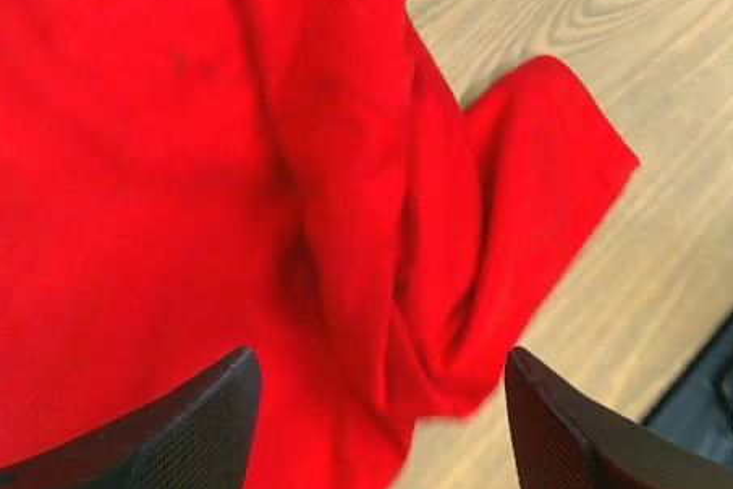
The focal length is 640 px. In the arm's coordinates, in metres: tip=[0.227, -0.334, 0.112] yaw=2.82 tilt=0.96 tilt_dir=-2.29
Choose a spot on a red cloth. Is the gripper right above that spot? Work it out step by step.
Red cloth: pixel (177, 128)
Spot straight below the gripper: (265, 329)
Error right in the image ≈ -0.031 m
Error up in the image ≈ 0.070 m
Image right, in the arm's axes = (cos(yaw), sin(yaw)) = (cos(2.82), sin(2.82)) = (-0.949, 0.316)
Image up, in the arm's axes = (-sin(yaw), cos(yaw)) = (-0.316, -0.949)
Move = error right × image right + error up × image up = -0.031 × (-0.949, 0.316) + 0.070 × (-0.316, -0.949) = (0.007, -0.076) m
Target = tip + move = (0.227, -0.334) + (0.007, -0.076) = (0.234, -0.410) m
Distance to move = √(0.007² + (-0.076)²) = 0.076 m
Lined up (within 0.02 m)? 0.076 ≥ 0.02, so no
